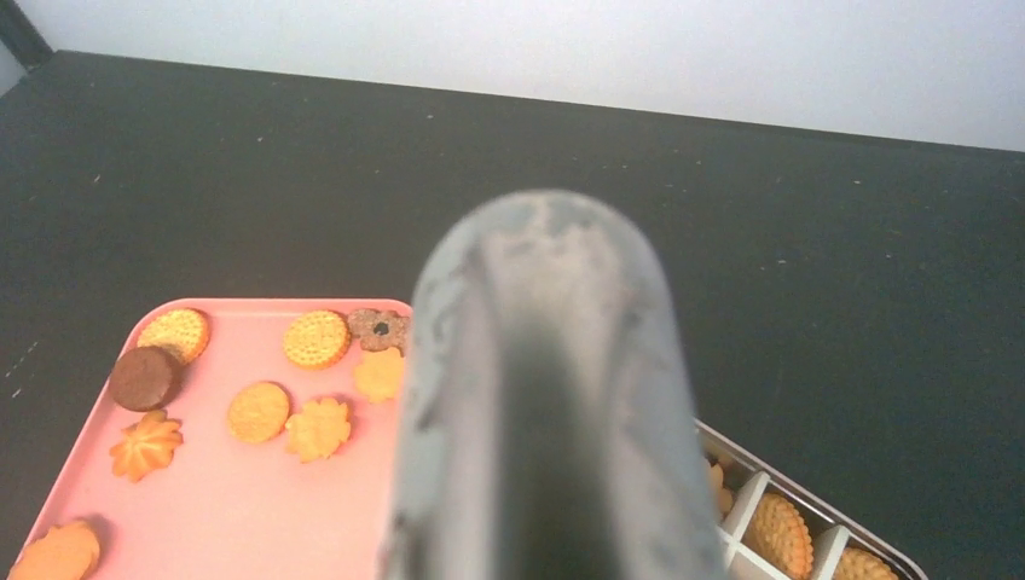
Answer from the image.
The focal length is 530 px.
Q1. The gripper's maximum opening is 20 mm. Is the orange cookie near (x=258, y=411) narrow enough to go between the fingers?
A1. No

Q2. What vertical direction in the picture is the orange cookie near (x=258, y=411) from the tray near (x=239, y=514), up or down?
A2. Up

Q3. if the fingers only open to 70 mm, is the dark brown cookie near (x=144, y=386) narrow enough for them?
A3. Yes

